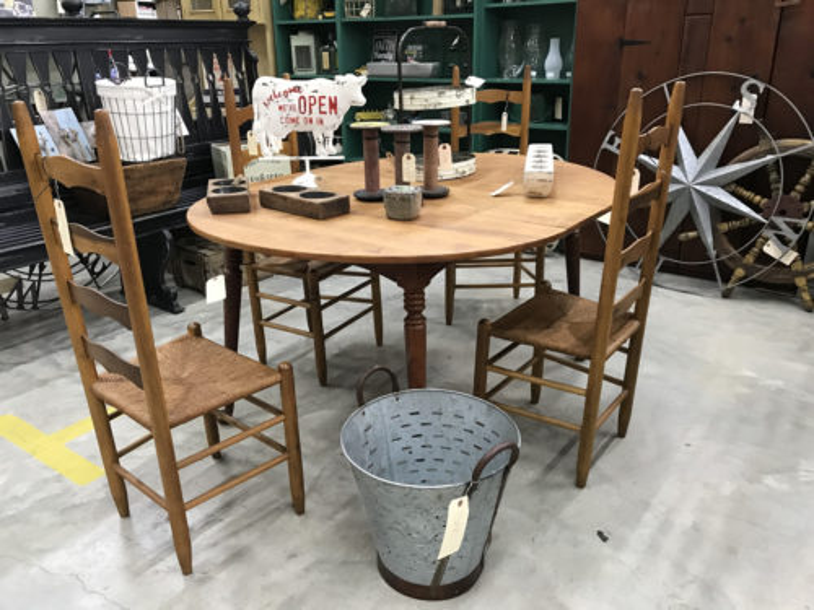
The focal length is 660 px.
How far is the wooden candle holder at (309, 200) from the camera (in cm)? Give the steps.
Edges: (258, 194), (350, 210)
Real span ≈ 28.9 cm
Span in pixels = √((350 − 258)² + (210 − 194)²) = 93 px
Distance = focal length × real span / span in pixels = 660 × 28.9 / 93 = 205.1 cm
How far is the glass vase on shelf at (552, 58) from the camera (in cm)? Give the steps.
Edges: (553, 37), (553, 79)
Real span ≈ 26.0 cm
Span in pixels = 79 − 37 = 42 px
Distance = focal length × real span / span in pixels = 660 × 26.0 / 42 = 408.6 cm
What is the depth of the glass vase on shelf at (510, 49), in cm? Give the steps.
Edges: (509, 20), (511, 78)
Real span ≈ 38.4 cm
Span in pixels = √((511 − 509)² + (78 − 20)²) = 58 px
Distance = focal length × real span / span in pixels = 660 × 38.4 / 58 = 437.0 cm
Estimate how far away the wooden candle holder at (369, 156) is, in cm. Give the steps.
Edges: (367, 121), (367, 202)
Real span ≈ 26.8 cm
Span in pixels = 202 − 121 = 81 px
Distance = focal length × real span / span in pixels = 660 × 26.8 / 81 = 218.4 cm
